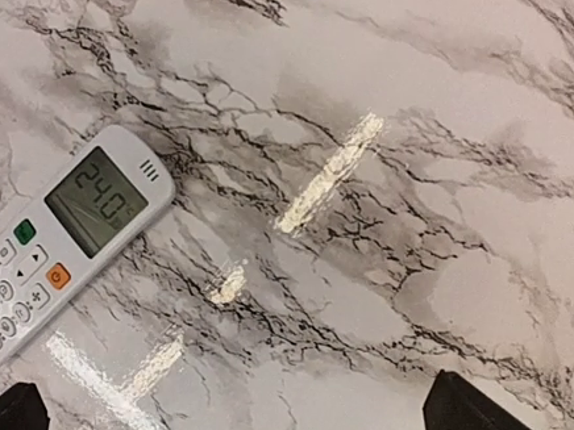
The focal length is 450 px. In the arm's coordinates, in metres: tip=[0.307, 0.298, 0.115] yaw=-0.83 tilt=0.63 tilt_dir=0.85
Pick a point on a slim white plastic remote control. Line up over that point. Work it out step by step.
Slim white plastic remote control: at (115, 186)
Going straight down, the gripper lands at: (254, 332)
Gap right in the image ≈ -0.060 m
Gap up in the image ≈ 0.065 m
Image right, in the arm's axes = (cos(yaw), sin(yaw)) = (cos(-0.83), sin(-0.83)) = (0.675, -0.738)
Image up, in the arm's axes = (-sin(yaw), cos(yaw)) = (0.738, 0.675)
Move = gap right * image right + gap up * image up = -0.060 * (0.675, -0.738) + 0.065 * (0.738, 0.675) = (0.007, 0.088) m
New position = tip + move = (0.307, 0.298) + (0.007, 0.088) = (0.314, 0.386) m
Length of the move = sqrt(0.007^2 + 0.088^2) = 0.088 m
Lined up to begin with (within 0.02 m)? 0.088 >= 0.02, so no
